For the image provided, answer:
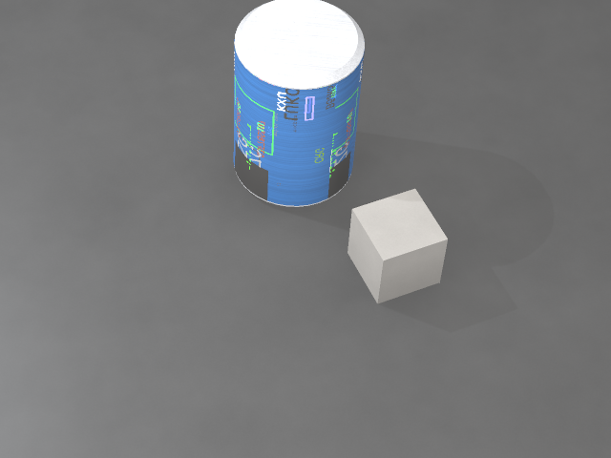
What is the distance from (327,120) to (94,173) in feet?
0.53

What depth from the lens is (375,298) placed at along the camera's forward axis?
0.86m

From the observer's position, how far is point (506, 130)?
0.95 metres

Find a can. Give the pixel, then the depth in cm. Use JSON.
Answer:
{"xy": [296, 100], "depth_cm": 82.7}

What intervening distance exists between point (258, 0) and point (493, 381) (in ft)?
1.10

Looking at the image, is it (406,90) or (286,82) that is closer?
(286,82)

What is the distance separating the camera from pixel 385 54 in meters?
0.99

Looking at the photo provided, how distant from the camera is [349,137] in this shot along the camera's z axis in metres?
0.88

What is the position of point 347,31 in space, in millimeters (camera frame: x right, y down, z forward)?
(24, -112, 844)

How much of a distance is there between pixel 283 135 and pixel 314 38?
5.8 centimetres

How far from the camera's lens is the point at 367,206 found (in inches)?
33.58

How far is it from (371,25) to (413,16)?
3.1cm

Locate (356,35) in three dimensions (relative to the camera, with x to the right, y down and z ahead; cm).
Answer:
(2.9, -11.0, 84.2)

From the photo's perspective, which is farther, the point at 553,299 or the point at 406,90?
the point at 406,90

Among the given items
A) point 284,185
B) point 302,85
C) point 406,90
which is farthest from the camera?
point 406,90

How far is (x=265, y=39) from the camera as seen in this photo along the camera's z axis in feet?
2.75

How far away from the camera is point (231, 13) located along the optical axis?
39.75 inches

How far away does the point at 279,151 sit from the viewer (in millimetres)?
861
